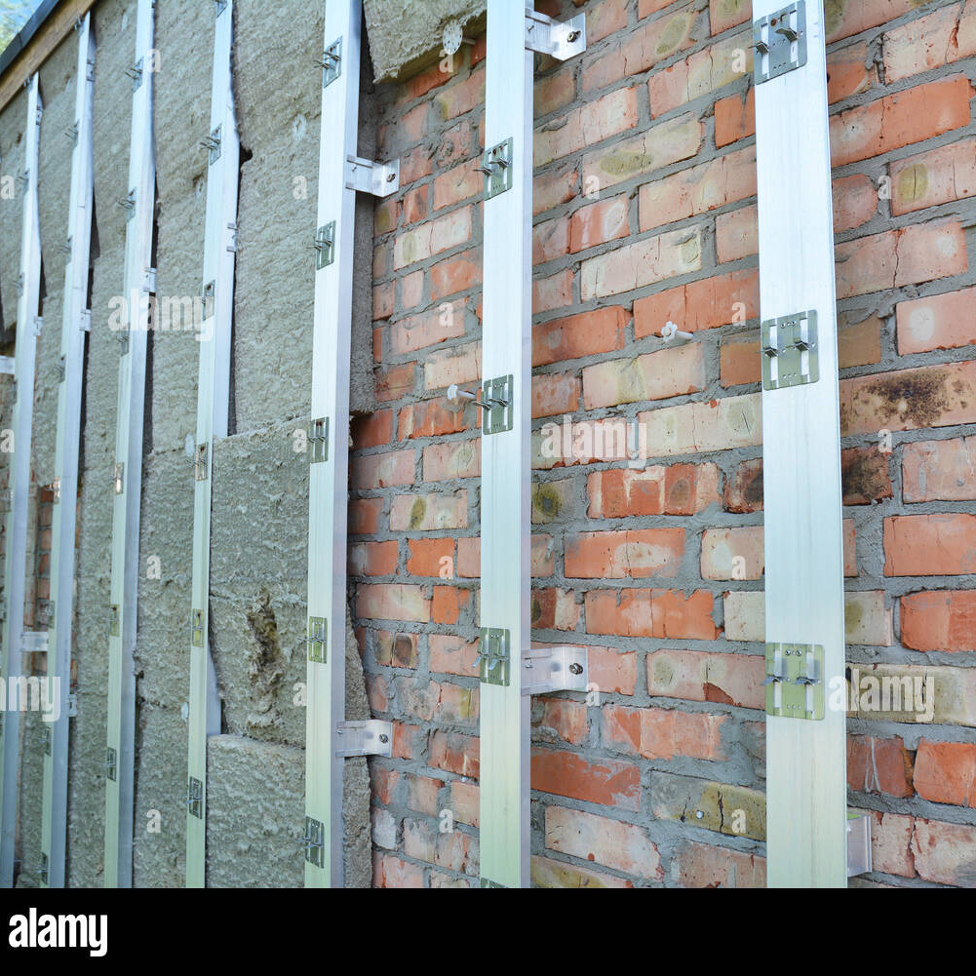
Input: Quick check: width of the perforated metal bracket seen at [789, 350] in feet? Digits only.
Output: 0.2
Input: What's the camera depth reading for the aluminum wall profile seen at [70, 463] in feet? Digits only.
Output: 10.2
